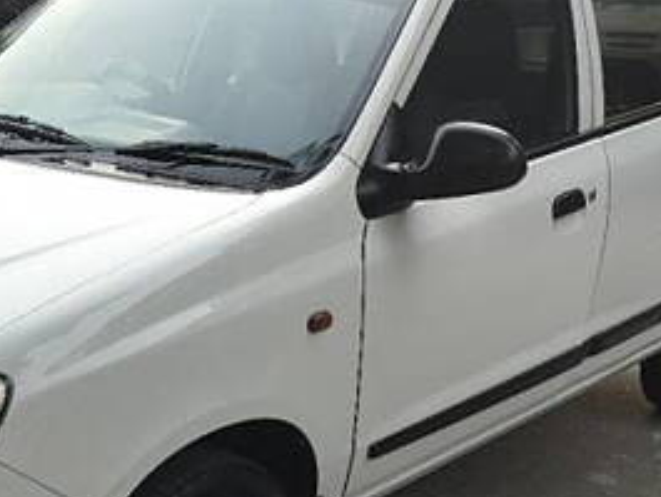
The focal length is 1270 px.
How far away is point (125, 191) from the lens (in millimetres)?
2778

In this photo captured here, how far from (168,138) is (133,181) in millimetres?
244

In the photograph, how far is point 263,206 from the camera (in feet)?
8.85

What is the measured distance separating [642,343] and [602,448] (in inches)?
19.7

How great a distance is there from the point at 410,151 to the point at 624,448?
2.02 meters

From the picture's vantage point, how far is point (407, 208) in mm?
3009

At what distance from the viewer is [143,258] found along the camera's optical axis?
2.42m

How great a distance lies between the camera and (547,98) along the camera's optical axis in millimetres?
3703

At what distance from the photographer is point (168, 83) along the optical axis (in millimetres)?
3279

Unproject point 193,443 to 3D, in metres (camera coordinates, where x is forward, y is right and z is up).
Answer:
(2.51, -0.27, -0.39)

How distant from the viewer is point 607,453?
15.1ft

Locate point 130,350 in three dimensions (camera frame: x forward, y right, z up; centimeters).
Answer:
(231, -37, -19)

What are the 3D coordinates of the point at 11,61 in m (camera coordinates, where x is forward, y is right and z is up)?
(3.67, -0.92, 0.54)

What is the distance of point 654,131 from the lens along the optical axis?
417 cm

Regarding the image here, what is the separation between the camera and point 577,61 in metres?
3.83
